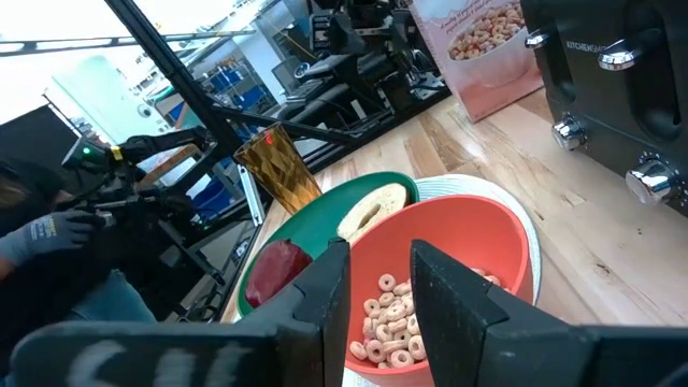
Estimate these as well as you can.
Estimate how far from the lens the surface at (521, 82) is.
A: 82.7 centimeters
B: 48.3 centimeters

B

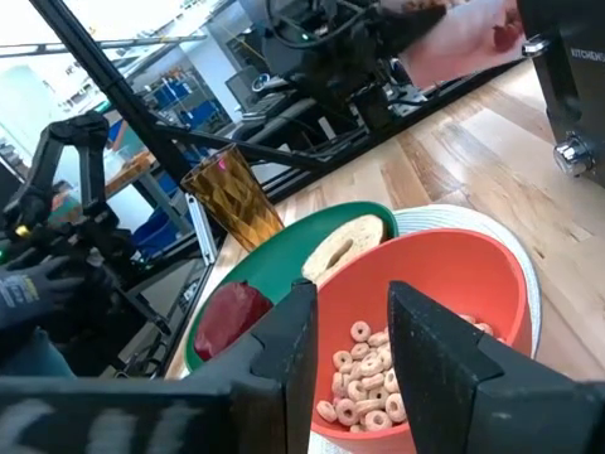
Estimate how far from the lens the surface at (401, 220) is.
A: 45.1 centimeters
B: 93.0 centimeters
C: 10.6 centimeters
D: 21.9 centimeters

A

